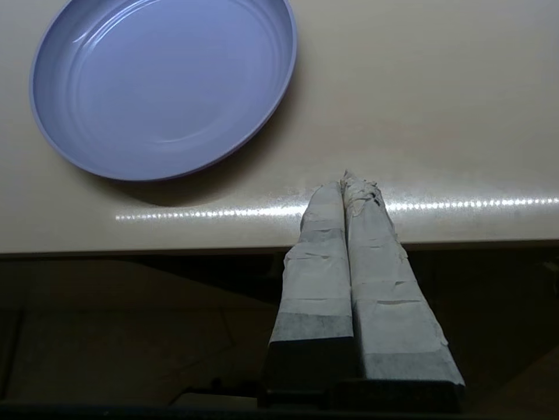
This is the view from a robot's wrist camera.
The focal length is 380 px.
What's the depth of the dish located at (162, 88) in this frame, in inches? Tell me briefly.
Seen from the camera, the dish located at (162, 88) lies at a depth of 11.6 inches.
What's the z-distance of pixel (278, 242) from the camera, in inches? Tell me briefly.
The estimated depth of pixel (278, 242) from the camera is 9.7 inches.
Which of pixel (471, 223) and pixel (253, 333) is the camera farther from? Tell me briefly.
Between pixel (471, 223) and pixel (253, 333), the greater distance from the camera belongs to pixel (253, 333).
